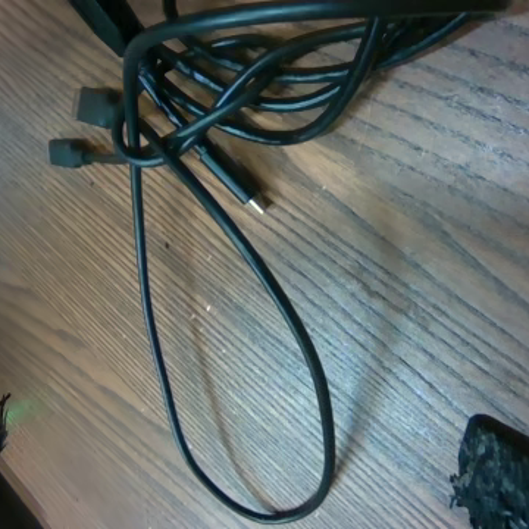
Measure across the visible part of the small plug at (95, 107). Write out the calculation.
Physical size ≈ 1.5 cm
Edges: (91, 124), (100, 89)
Apparent size = √((100 - 91)² + (124 - 89)²) = 36 px
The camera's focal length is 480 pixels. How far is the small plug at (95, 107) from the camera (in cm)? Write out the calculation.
Depth = focal length × physical size / apparent size = 480 × 1.5 / 36 = 20.0 cm
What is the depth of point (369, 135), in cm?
14.4
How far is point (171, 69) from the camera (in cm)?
17.3
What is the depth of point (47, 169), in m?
0.240
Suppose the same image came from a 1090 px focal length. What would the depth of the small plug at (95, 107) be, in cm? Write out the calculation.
Depth = focal length × physical size / apparent size = 1090 × 1.5 / 36 = 45.4 cm
